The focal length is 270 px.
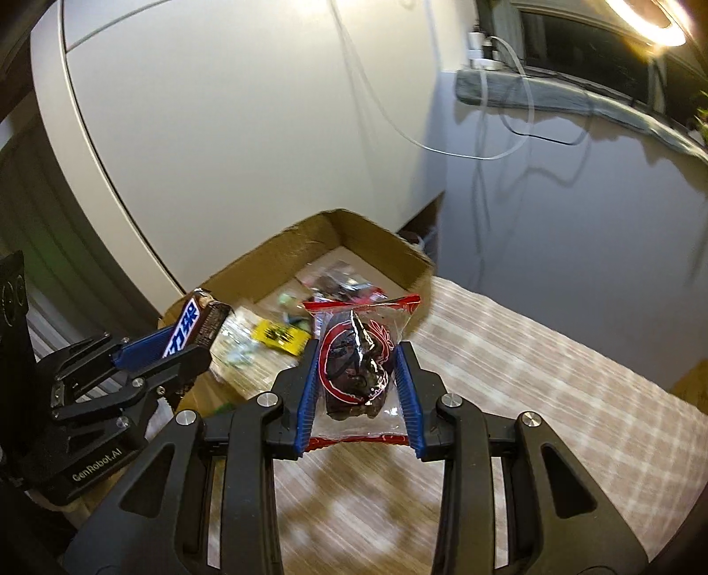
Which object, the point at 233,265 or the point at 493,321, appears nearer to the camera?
the point at 493,321

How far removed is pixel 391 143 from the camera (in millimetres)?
456

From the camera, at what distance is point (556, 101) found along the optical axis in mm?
321

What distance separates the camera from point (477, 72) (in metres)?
0.396

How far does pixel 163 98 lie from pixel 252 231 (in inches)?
8.15

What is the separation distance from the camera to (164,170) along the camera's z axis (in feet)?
0.711

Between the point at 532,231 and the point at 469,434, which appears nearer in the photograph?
the point at 469,434

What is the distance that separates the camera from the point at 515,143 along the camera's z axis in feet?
1.480

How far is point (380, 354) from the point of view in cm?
10.2

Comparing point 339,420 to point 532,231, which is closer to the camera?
point 339,420

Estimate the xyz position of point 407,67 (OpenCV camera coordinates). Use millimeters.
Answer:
(98, -399, 391)

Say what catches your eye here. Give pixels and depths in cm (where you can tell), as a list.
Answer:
- clear plastic packet (356, 367)
- cardboard box (376, 241): 29.5 cm
- yellow packet (279, 336): 22.9 cm
- checked tablecloth (553, 385): 18.3 cm

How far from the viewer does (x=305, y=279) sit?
32.7cm

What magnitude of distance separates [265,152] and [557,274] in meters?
0.685

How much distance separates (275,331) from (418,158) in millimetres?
478

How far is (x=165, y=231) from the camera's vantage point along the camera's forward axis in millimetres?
245

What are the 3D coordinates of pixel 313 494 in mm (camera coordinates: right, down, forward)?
(-33, 170, 164)

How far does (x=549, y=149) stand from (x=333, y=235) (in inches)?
18.62
